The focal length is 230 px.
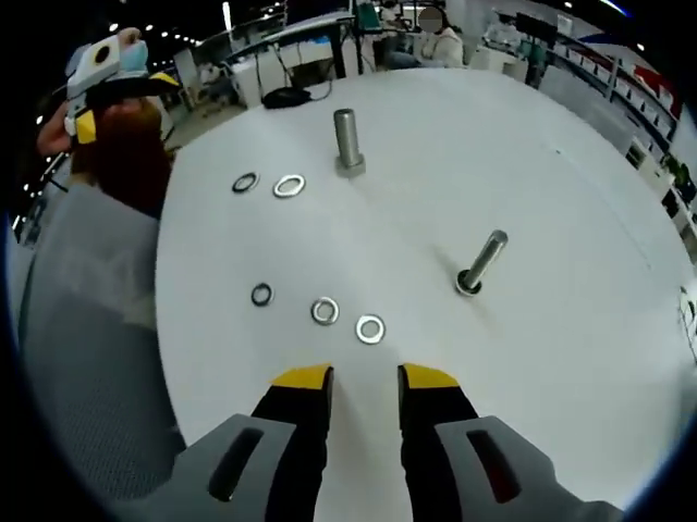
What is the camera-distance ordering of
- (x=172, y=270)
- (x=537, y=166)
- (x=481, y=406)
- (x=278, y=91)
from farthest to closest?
(x=278, y=91)
(x=537, y=166)
(x=172, y=270)
(x=481, y=406)

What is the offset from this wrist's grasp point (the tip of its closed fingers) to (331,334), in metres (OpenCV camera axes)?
(-0.021, -0.017, 0.019)

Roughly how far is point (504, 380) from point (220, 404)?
0.197m

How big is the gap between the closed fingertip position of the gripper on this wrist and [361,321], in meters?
0.034

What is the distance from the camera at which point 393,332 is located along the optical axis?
5.58 inches

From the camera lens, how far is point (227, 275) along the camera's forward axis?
0.574ft

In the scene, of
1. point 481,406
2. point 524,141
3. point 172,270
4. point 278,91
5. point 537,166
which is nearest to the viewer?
point 481,406

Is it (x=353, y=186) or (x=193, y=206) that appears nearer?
(x=353, y=186)

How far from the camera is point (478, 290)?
14.4 centimetres

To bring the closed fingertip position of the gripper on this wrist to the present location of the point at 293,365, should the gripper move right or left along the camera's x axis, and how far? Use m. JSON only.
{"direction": "left", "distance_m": 0.046}

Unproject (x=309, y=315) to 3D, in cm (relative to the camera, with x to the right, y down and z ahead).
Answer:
(-3.3, 3.4, 15.2)

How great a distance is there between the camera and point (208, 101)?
3.106 metres

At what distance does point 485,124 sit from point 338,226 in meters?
0.305

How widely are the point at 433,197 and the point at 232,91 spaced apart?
163.40 inches

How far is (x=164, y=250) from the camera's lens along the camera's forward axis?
0.664 ft

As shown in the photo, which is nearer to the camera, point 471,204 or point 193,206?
point 471,204

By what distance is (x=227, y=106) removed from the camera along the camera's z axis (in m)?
2.746

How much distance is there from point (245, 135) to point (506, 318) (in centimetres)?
43.3

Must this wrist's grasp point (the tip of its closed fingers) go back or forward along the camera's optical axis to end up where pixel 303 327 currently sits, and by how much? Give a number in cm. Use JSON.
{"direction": "forward", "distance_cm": 2.3}

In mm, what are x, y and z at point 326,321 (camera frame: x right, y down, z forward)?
(-21, 37, 149)

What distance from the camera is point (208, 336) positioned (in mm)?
149

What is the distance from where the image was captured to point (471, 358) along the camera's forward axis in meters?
0.127

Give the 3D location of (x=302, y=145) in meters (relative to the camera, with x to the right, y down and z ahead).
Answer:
(-0.072, -0.157, 0.265)

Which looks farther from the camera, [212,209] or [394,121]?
[394,121]

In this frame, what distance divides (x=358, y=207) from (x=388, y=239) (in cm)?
4.3

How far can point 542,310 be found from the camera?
5.27 inches

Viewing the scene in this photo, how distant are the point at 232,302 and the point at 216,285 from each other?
2.7cm
